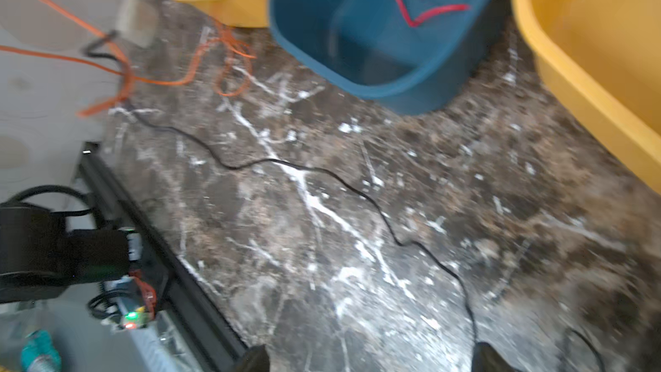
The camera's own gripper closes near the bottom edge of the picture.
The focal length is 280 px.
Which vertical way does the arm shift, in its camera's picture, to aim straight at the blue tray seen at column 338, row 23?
up

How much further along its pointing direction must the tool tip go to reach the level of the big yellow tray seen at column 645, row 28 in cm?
about 10.9 cm

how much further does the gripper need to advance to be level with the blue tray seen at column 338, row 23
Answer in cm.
about 22.7 cm

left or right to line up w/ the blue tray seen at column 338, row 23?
left

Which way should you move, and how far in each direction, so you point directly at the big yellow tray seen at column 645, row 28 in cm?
right by 14.9 cm; up by 9.6 cm

